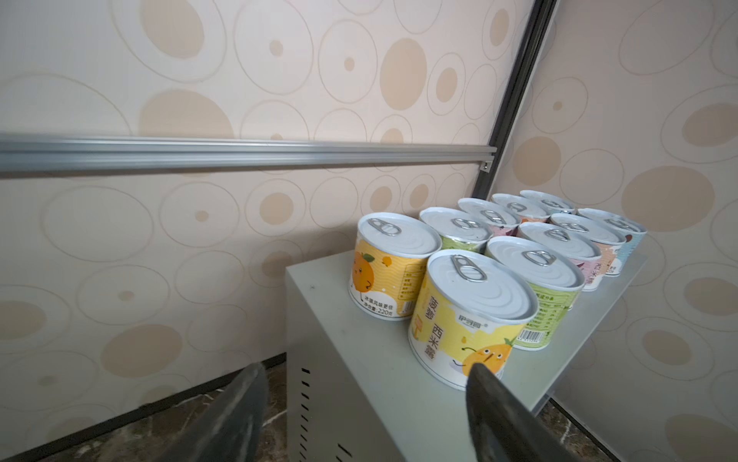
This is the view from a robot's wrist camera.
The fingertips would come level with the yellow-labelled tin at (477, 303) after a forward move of 0.063m.
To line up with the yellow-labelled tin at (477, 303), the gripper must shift right.
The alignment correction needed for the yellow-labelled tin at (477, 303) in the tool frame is 0.071m right and 0.023m down.
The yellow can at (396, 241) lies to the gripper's right.
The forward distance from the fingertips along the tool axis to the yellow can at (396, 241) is 0.129m.
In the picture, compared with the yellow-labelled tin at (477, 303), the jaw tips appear lower.
